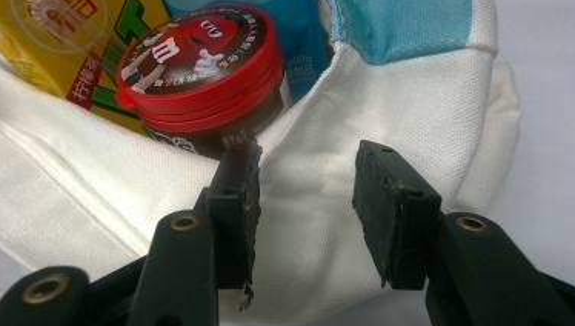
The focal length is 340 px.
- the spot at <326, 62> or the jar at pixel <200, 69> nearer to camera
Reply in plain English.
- Between the spot at <326, 62> and the jar at pixel <200, 69>, the lens is nearest to the jar at pixel <200, 69>.
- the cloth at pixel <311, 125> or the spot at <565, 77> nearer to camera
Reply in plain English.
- Between the cloth at pixel <311, 125> and the spot at <565, 77>, the lens is nearest to the cloth at pixel <311, 125>.
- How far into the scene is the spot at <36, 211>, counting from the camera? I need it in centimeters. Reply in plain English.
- In this image, the depth of the spot at <36, 211> is roughly 10.6 centimeters.
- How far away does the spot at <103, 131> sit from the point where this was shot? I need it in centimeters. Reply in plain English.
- From the lens, the spot at <103, 131> is about 10.0 centimeters away.
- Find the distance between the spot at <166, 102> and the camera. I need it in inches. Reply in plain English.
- The spot at <166, 102> appears at a camera distance of 4.4 inches.
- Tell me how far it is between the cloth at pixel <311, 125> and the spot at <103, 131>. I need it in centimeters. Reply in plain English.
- Measured point to point, the cloth at pixel <311, 125> and the spot at <103, 131> are 6.4 centimeters apart.
